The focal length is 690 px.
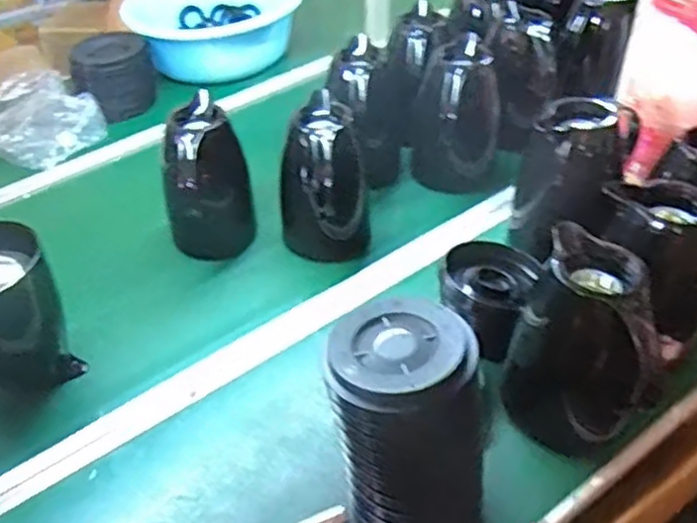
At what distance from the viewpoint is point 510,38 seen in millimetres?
1104

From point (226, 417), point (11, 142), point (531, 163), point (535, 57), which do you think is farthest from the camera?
point (11, 142)

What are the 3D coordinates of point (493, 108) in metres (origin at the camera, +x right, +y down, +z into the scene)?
(0.213, -0.228, 1.053)

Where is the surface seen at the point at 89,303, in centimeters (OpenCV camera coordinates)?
(-34.6, 5.7, 89.4)

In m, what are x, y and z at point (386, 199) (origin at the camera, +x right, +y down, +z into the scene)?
(0.059, -0.100, 1.120)

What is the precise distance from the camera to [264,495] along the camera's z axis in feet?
2.316

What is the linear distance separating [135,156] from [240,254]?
1.023 ft

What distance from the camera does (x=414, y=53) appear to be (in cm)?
106.9

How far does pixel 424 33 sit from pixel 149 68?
539mm

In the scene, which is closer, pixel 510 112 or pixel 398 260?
pixel 398 260

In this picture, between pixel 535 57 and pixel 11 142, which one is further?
pixel 11 142

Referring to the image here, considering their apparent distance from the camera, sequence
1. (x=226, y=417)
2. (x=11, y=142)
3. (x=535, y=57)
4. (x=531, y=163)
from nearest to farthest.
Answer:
1. (x=226, y=417)
2. (x=531, y=163)
3. (x=535, y=57)
4. (x=11, y=142)

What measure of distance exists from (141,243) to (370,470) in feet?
1.714

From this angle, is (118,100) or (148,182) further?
(118,100)

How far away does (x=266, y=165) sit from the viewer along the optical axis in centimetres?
122.0

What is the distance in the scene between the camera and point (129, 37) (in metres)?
1.238

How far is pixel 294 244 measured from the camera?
98.0 cm

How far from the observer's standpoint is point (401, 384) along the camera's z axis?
539 millimetres

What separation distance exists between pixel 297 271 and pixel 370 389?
0.439 m

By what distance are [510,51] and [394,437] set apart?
0.699 meters

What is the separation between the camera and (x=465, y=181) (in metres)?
1.086

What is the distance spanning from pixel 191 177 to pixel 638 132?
0.591 meters

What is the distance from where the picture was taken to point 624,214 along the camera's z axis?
2.460ft
